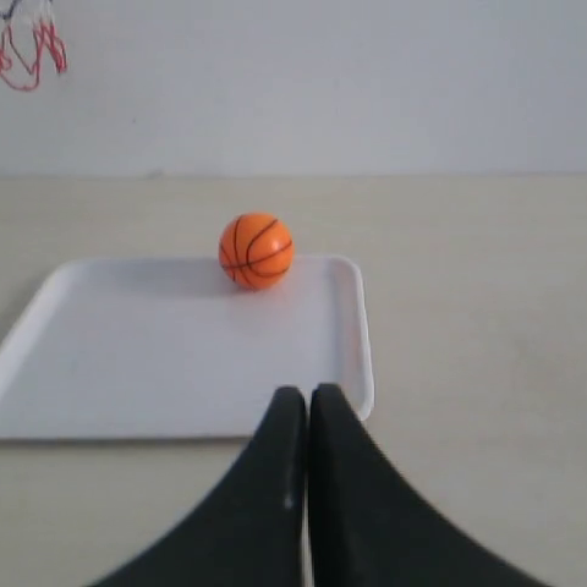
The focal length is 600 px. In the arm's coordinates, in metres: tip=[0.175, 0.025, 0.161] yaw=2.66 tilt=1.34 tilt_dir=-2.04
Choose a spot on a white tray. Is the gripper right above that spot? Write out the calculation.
White tray: at (140, 354)
Where the gripper would land: below the image
Gap right in the image ~ -0.128 m
Gap up in the image ~ 0.243 m
Image right, in the arm's axes = (cos(yaw), sin(yaw)) = (cos(2.66), sin(2.66)) = (-0.886, 0.463)
Image up, in the arm's axes = (-sin(yaw), cos(yaw)) = (-0.463, -0.886)
Move = gap right * image right + gap up * image up = -0.128 * (-0.886, 0.463) + 0.243 * (-0.463, -0.886) = (0.001, -0.275) m
Target = tip + move = (0.175, 0.025) + (0.001, -0.275) = (0.176, -0.250) m
Distance to move = sqrt(0.001**2 + (-0.275)**2) = 0.275 m
Lined up (within 0.02 m)? 0.275 >= 0.02, so no
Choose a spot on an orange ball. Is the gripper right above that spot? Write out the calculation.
Orange ball: at (257, 250)
Where the gripper would land: below the image
Gap right in the image ~ -0.044 m
Gap up in the image ~ 0.305 m
Image right, in the arm's axes = (cos(yaw), sin(yaw)) = (cos(2.66), sin(2.66)) = (-0.886, 0.463)
Image up, in the arm's axes = (-sin(yaw), cos(yaw)) = (-0.463, -0.886)
Move = gap right * image right + gap up * image up = -0.044 * (-0.886, 0.463) + 0.305 * (-0.463, -0.886) = (-0.102, -0.291) m
Target = tip + move = (0.175, 0.025) + (-0.102, -0.291) = (0.073, -0.266) m
Distance to move = sqrt((-0.102)**2 + (-0.291)**2) = 0.308 m
Lined up (within 0.02 m)? 0.308 >= 0.02, so no
